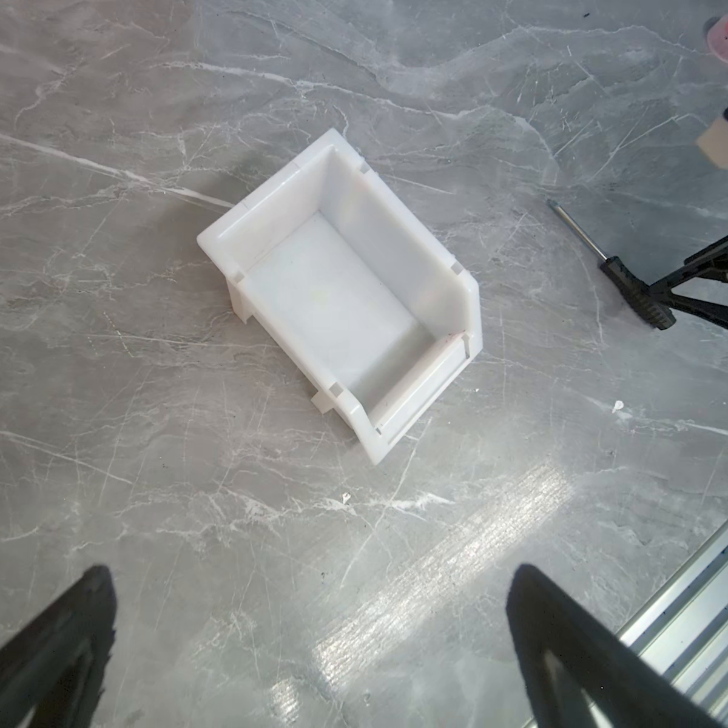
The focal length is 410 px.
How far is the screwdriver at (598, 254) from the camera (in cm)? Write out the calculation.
Physical size: about 14.6 cm
Opposite edges: (547, 202), (669, 327)
Size in the image = sqrt((669 - 547)^2 + (327 - 202)^2) = 175 px
Depth = focal length * physical size / size in the image = 410 * 14.6 / 175 = 34.2 cm
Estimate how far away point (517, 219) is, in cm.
36.6
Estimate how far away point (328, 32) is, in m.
0.385
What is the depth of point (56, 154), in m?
0.334
